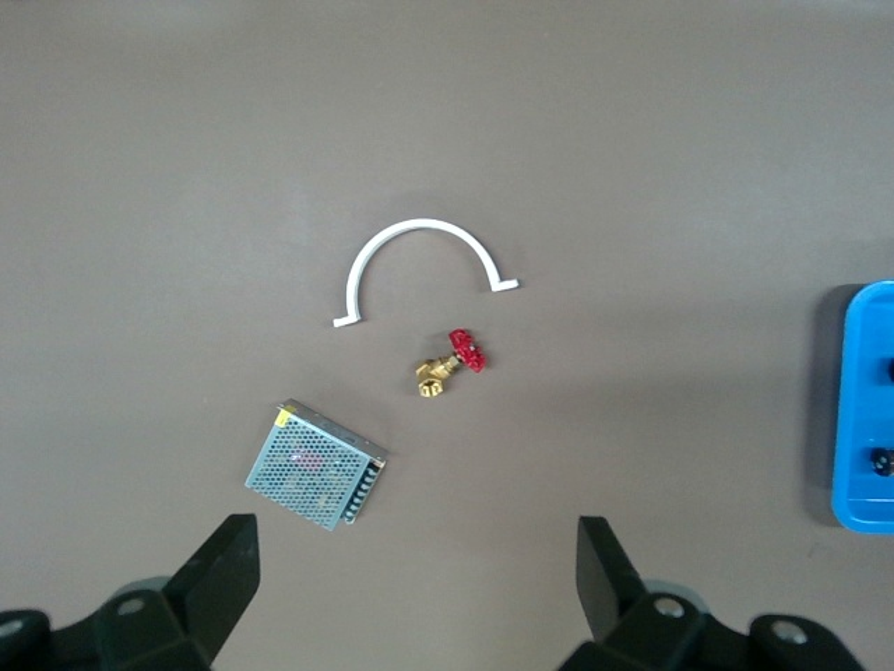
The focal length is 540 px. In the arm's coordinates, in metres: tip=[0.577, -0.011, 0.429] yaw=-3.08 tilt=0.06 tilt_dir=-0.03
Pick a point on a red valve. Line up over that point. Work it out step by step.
Red valve: at (467, 350)
Going straight down, the gripper lands at: (467, 365)
Gap right in the picture ≈ 0.001 m
Gap up in the picture ≈ 0.021 m
Picture right, in the arm's axes = (cos(yaw), sin(yaw)) = (cos(-3.08), sin(-3.08)) = (-0.998, -0.062)
Picture up, in the arm's axes = (-sin(yaw), cos(yaw)) = (0.062, -0.998)
Move = gap right × picture right + gap up × picture up = 0.001 × (-0.998, -0.062) + 0.021 × (0.062, -0.998) = (0.000, -0.021) m
Goal = tip + move = (0.577, -0.011) + (0.000, -0.021) = (0.577, -0.032) m
Length of the move = √(0.000² + (-0.021)²) = 0.021 m
Lined up before the move (within 0.02 m)? 0.021 ≥ 0.02, so no
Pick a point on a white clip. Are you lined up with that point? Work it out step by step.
White clip: at (414, 224)
Going straight down, the gripper lands at: (467, 365)
Gap right in the picture ≈ -0.053 m
Gap up in the picture ≈ 0.152 m
Picture right, in the arm's axes = (cos(yaw), sin(yaw)) = (cos(-3.08), sin(-3.08)) = (-0.998, -0.062)
Picture up, in the arm's axes = (-sin(yaw), cos(yaw)) = (0.062, -0.998)
Move = gap right × picture right + gap up × picture up = -0.053 × (-0.998, -0.062) + 0.152 × (0.062, -0.998) = (0.062, -0.148) m
Goal = tip + move = (0.577, -0.011) + (0.062, -0.148) = (0.639, -0.159) m
Length of the move = √(0.062² + (-0.148)²) = 0.160 m
Lined up (within 0.02 m)? 0.160 ≥ 0.02, so no
